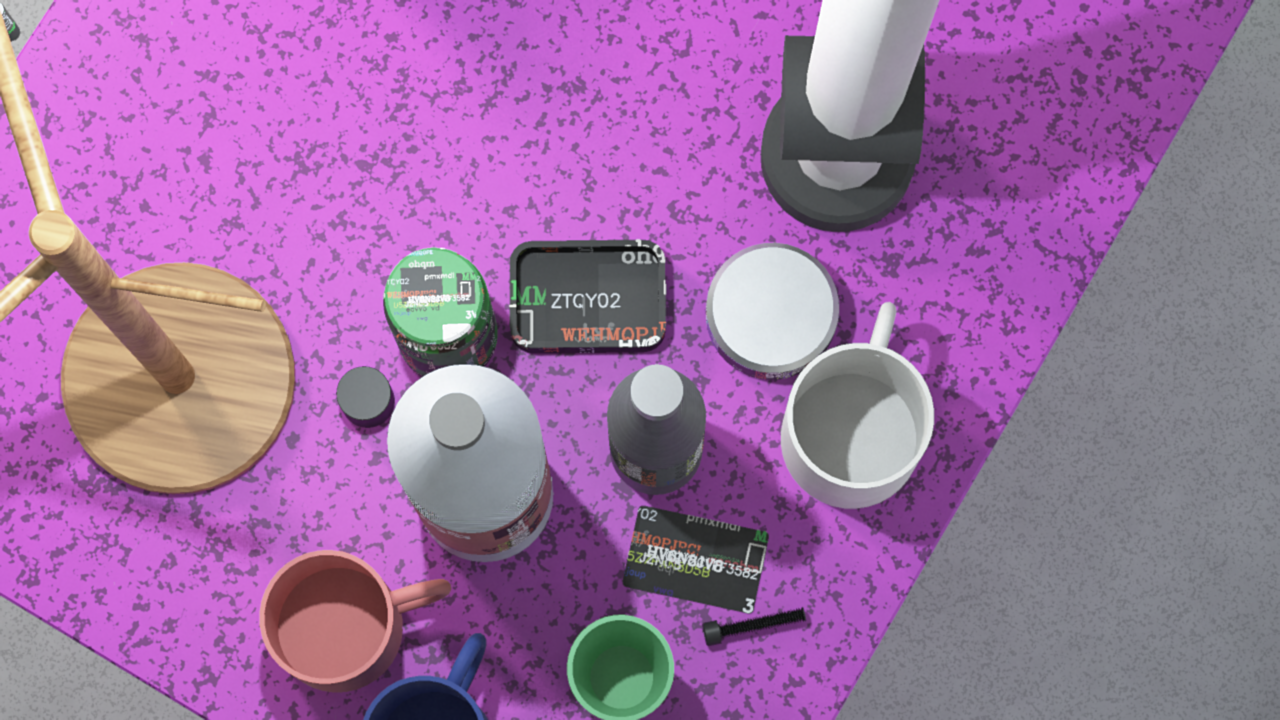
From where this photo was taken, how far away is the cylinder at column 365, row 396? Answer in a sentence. The image puts the cylinder at column 365, row 396 at a depth of 2.02 m.
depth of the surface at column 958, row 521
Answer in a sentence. Relative to the camera, the surface at column 958, row 521 sits at a depth of 2.73 m.
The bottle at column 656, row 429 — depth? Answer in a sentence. Relative to the camera, the bottle at column 656, row 429 sits at a depth of 1.86 m.
